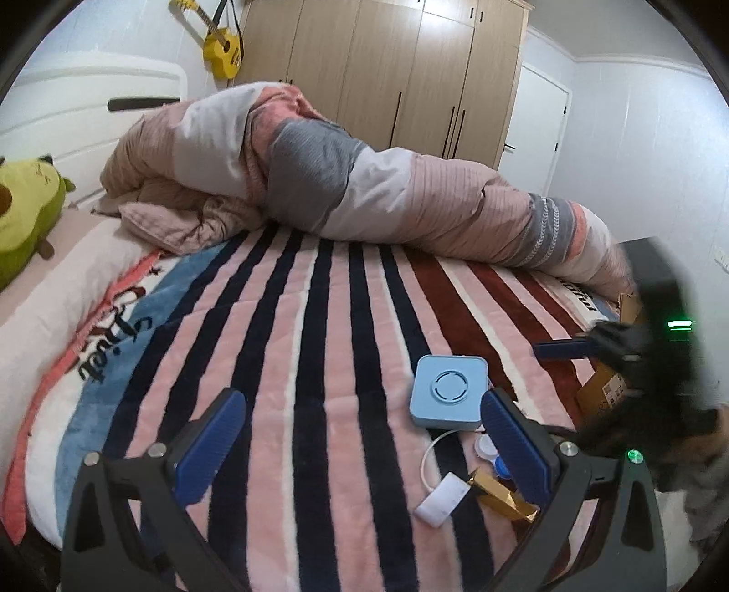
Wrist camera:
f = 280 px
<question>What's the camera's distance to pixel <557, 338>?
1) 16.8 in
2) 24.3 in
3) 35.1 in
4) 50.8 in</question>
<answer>1</answer>
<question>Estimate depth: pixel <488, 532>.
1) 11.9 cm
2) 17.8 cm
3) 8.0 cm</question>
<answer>2</answer>
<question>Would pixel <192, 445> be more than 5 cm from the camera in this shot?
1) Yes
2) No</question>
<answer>1</answer>
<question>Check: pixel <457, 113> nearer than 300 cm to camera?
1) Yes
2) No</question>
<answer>1</answer>
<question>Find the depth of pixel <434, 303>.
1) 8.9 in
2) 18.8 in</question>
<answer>2</answer>
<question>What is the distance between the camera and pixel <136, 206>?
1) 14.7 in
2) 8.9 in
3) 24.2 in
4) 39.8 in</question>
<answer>1</answer>
